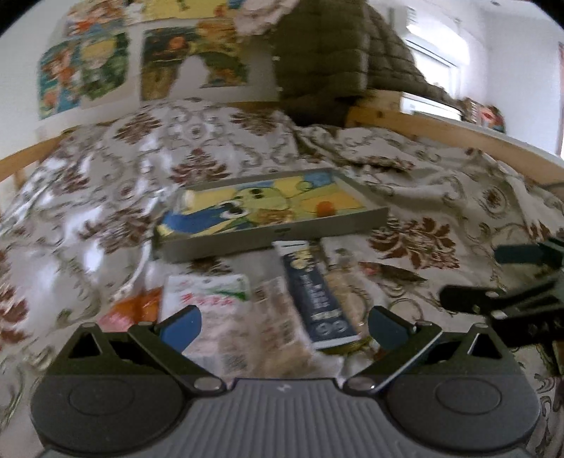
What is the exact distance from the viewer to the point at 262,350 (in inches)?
8.68

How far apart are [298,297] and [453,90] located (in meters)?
2.477

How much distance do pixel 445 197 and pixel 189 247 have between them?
423 mm

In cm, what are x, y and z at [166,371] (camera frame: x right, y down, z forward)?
(-3.4, 3.6, 6.2)

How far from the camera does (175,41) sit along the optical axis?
2.820 feet

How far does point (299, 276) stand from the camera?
28.4 centimetres

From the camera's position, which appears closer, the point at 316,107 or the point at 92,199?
the point at 92,199

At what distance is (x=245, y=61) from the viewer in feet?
3.444

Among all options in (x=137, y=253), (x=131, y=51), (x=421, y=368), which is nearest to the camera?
(x=421, y=368)

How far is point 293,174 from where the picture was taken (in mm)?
590

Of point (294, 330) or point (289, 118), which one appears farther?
point (289, 118)

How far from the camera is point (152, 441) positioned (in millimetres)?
36

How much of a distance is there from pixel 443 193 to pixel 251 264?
34.9 centimetres

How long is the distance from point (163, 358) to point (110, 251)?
0.351 metres

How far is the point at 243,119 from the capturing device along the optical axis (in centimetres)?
79.2

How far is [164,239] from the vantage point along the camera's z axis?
1.095 ft

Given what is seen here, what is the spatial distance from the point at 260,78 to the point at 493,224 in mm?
1217

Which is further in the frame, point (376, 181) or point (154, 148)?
point (154, 148)

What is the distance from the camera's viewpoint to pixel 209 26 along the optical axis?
880 millimetres

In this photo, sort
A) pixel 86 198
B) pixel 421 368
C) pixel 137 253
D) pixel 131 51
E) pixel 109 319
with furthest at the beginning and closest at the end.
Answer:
pixel 131 51 > pixel 86 198 > pixel 137 253 > pixel 109 319 > pixel 421 368

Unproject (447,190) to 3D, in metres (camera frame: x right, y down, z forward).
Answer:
(0.287, -0.097, 0.394)

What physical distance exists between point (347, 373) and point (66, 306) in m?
0.324

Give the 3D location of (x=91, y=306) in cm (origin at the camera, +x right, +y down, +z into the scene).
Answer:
(-23.4, 7.4, 24.5)
